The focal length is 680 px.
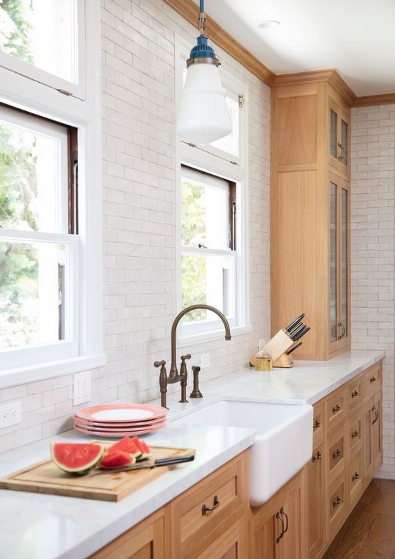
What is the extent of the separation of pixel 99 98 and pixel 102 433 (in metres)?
1.35

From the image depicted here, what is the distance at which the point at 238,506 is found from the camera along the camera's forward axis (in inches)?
93.3

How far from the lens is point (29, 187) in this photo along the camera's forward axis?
2.53 m

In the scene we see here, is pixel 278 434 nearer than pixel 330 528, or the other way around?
pixel 278 434

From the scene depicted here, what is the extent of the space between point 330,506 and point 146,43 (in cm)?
269

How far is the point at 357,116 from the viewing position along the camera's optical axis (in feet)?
18.4

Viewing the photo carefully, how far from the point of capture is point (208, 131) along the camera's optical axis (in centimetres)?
246

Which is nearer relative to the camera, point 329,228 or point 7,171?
point 7,171

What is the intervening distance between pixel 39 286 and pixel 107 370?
0.52 metres

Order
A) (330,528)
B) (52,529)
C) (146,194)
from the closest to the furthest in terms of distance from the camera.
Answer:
(52,529) → (146,194) → (330,528)

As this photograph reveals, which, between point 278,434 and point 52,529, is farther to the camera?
point 278,434

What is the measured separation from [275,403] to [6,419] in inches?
58.3

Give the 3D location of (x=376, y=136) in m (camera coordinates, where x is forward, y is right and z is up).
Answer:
(5.54, 1.45, 1.16)

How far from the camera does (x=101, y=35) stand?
2.87 metres

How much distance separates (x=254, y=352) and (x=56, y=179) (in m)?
2.33

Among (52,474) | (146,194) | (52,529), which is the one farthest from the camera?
(146,194)

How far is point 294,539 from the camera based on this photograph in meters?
3.08

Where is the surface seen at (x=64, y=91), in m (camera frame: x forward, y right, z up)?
(2.60, -0.51, 0.71)

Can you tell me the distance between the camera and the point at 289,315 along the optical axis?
4938 mm

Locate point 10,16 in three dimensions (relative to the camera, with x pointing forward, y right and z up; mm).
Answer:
(2387, -654, 919)

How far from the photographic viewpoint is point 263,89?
15.9 feet

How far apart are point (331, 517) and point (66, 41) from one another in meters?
2.89

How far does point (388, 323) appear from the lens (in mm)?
5488
